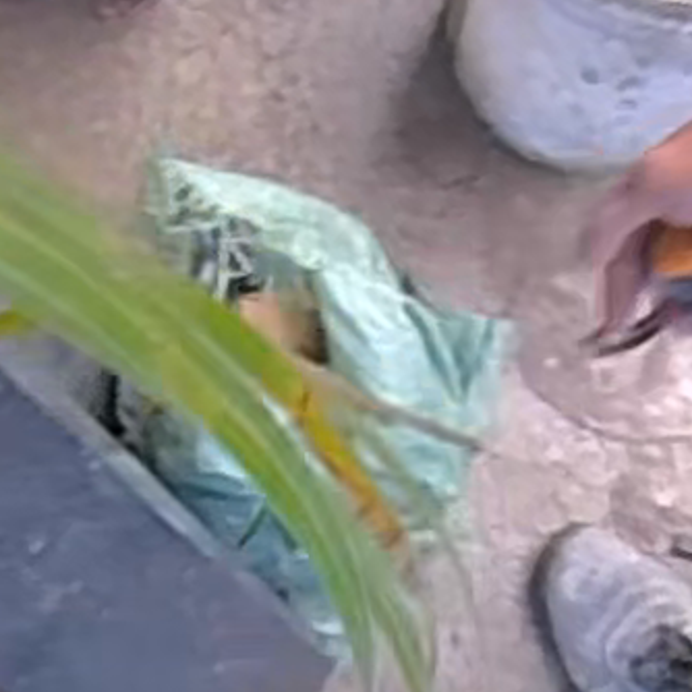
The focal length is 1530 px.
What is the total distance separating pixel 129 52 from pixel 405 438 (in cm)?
50.2

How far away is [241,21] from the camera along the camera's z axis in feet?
4.83

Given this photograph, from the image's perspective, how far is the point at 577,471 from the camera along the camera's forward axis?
1.36m

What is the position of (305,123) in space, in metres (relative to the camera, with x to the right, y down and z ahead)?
(-0.039, -0.214, 1.453)

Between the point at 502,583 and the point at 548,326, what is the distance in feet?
0.79

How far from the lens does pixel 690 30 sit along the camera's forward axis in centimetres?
110.1

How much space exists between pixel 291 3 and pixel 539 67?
32.2 centimetres

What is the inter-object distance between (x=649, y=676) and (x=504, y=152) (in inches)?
19.87

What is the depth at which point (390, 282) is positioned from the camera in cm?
118.5

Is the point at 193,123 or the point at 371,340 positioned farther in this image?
the point at 193,123

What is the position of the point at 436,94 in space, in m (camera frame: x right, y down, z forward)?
(0.088, -0.247, 1.483)

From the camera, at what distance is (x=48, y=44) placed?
1442mm

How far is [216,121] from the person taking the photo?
1447 millimetres

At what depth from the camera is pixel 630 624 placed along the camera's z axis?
4.149 ft

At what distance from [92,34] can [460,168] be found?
1.238ft

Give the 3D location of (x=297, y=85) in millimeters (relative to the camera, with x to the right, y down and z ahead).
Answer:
(-47, -252, 1466)

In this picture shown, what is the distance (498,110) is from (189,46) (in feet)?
1.00

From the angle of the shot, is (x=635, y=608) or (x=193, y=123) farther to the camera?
(x=193, y=123)

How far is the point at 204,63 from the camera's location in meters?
1.46

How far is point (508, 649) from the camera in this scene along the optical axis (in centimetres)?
131.2
